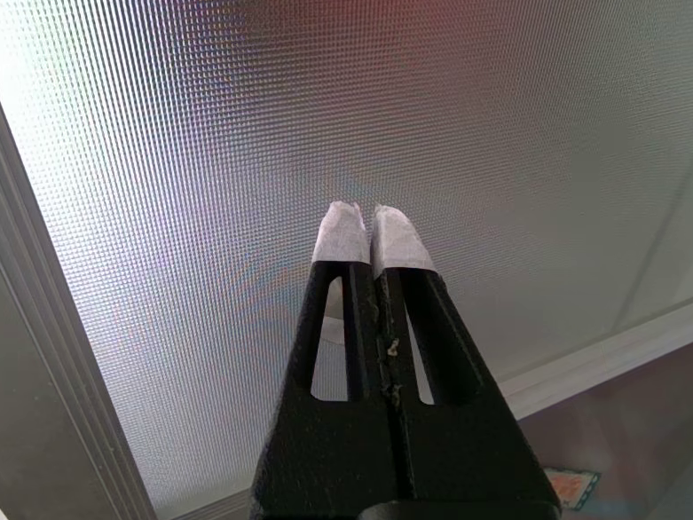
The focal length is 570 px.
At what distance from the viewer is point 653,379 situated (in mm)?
534

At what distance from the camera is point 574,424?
1.923ft

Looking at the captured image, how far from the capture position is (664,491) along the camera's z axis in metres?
0.642

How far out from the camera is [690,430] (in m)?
0.572

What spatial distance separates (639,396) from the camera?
549 mm

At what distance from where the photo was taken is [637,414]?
56.7 cm

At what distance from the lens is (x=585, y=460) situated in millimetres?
624

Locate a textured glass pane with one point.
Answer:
(370,59)
